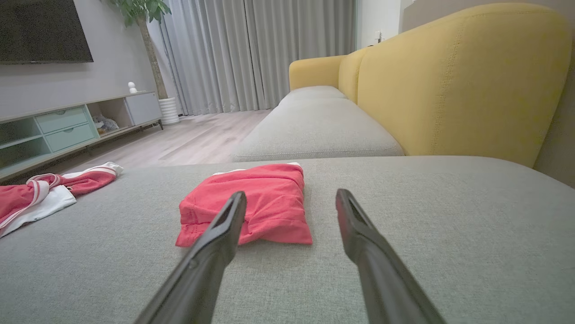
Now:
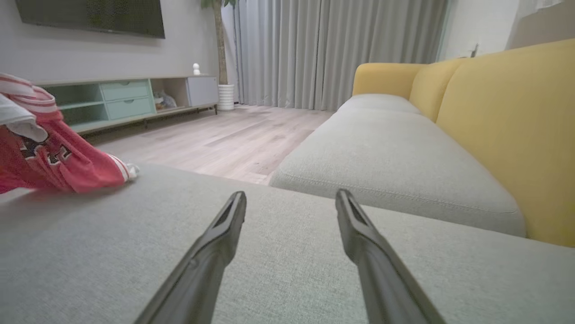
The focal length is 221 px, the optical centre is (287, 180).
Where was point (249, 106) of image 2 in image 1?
[194, 116]
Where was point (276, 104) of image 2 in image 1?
[222, 110]
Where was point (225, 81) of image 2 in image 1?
[165, 95]
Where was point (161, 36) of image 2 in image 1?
[89, 59]
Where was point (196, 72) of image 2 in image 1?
[133, 90]
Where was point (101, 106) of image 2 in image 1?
[40, 140]
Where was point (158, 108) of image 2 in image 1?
[100, 132]
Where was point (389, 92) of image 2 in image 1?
[321, 83]
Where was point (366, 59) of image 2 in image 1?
[297, 57]
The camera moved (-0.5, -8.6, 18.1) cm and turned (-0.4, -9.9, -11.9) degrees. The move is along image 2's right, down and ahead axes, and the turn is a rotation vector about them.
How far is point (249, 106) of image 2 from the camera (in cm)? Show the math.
Match in image 1: (194, 116)
Lens distortion: small
Corrected for the turn = (194, 116) rotated by (0.4, 9.9, 11.9) degrees = (250, 104)
Disparity in y = 104 - 106 = -2 px, too small to triangulate
Depth ≈ 385.9 cm
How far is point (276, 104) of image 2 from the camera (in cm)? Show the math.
Match in image 1: (222, 110)
Lens distortion: small
Corrected for the turn = (222, 110) rotated by (0.4, 9.9, 11.9) degrees = (277, 103)
Disparity in x = 277 - 276 = 1 px, too small to triangulate
Depth ≈ 387.1 cm
